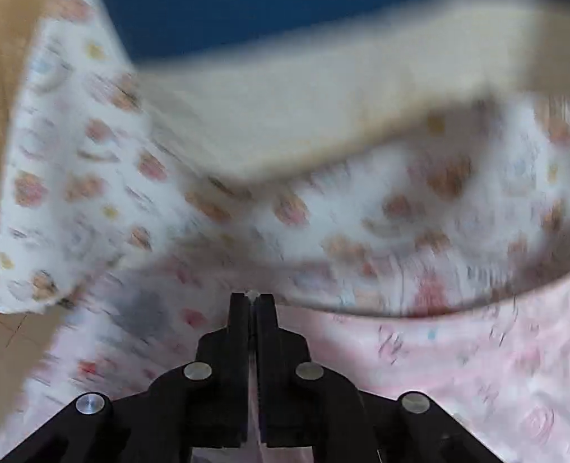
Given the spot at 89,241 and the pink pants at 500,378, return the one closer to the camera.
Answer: The pink pants at 500,378 sits closer.
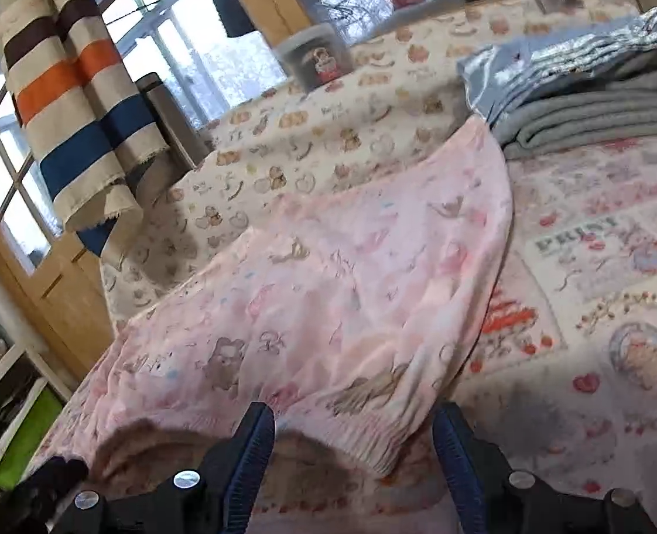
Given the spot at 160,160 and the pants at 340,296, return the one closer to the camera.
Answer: The pants at 340,296 sits closer.
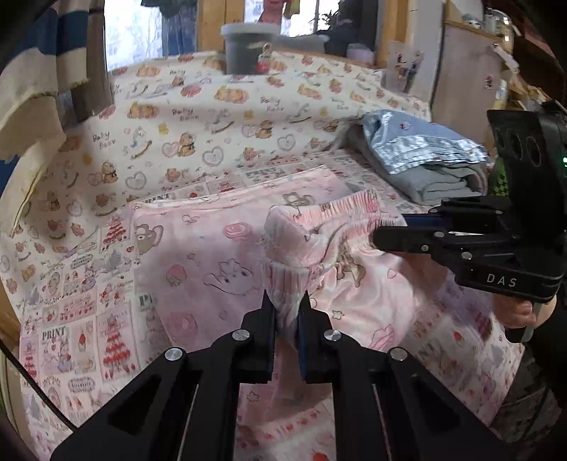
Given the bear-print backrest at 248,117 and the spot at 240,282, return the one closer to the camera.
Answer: The spot at 240,282 sits closer.
